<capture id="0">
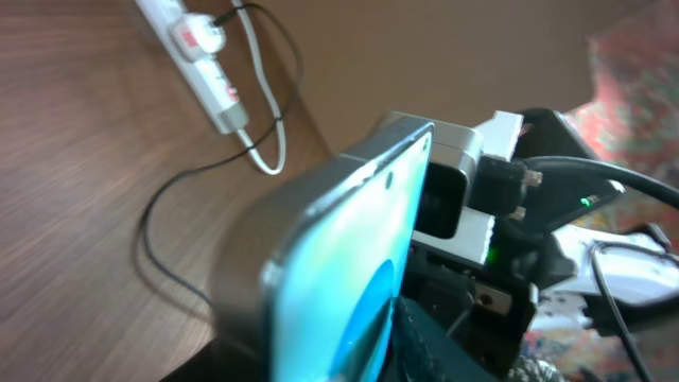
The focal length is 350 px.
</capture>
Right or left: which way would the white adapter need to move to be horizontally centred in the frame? right
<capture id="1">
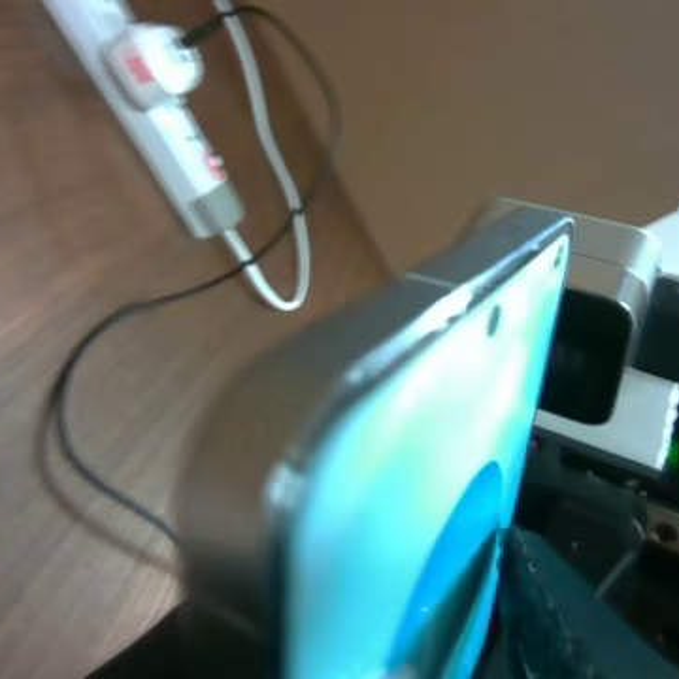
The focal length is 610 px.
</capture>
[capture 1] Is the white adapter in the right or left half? left
